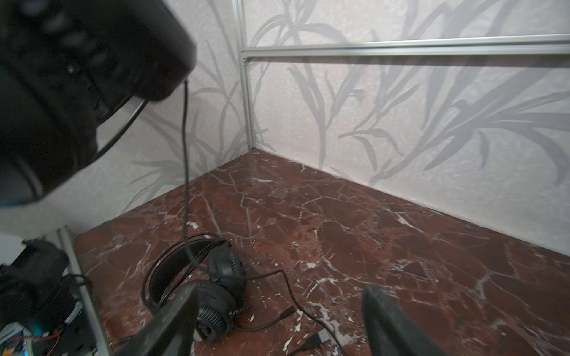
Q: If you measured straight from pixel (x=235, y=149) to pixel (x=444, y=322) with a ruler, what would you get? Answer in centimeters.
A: 89.5
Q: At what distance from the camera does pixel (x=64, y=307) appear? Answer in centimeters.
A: 35.7
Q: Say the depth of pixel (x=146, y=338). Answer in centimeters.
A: 6.4
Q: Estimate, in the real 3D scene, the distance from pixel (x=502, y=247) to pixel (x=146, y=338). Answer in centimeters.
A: 70.5
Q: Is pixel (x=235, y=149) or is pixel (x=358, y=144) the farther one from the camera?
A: pixel (x=235, y=149)
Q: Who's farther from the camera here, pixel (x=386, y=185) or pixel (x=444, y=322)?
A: pixel (x=386, y=185)
